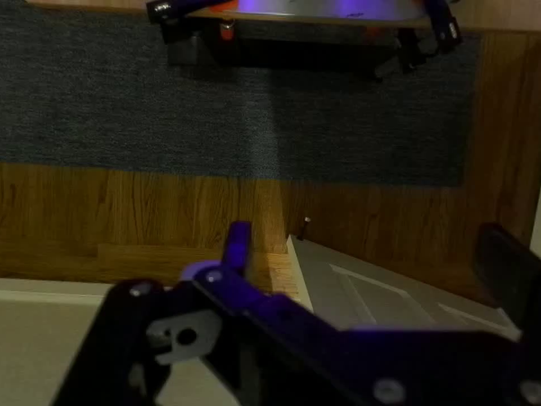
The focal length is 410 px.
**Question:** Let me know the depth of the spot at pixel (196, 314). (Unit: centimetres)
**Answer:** 11.3 cm, roughly.

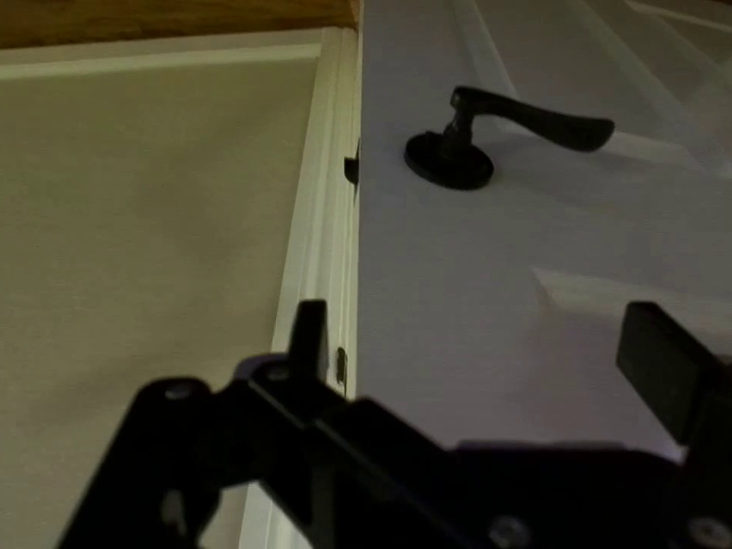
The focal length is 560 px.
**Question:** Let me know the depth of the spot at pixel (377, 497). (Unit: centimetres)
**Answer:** 8.3 cm, roughly.

